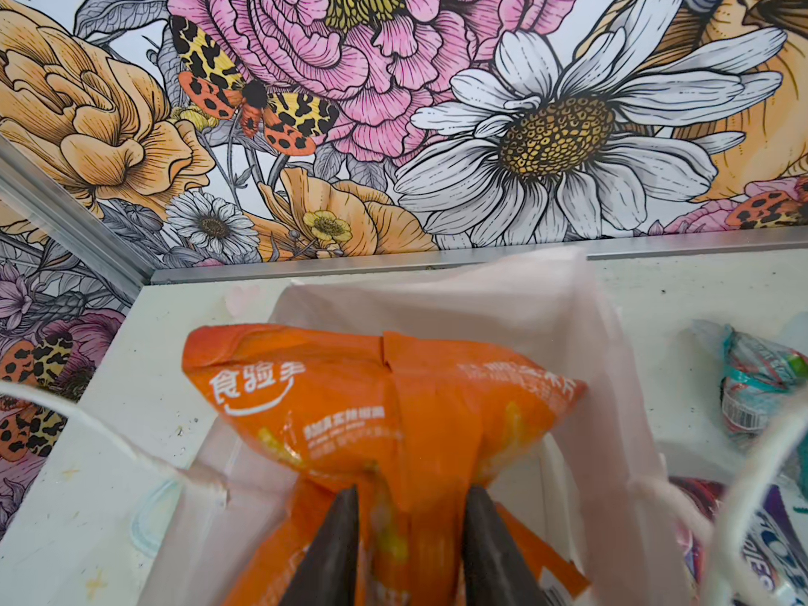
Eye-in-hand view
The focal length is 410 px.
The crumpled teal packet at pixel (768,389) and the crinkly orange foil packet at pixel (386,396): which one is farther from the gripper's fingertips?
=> crumpled teal packet
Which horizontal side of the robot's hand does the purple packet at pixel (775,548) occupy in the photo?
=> right
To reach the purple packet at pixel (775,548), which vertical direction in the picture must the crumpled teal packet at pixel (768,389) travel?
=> down
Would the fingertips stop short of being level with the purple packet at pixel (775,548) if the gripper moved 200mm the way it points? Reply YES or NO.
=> NO
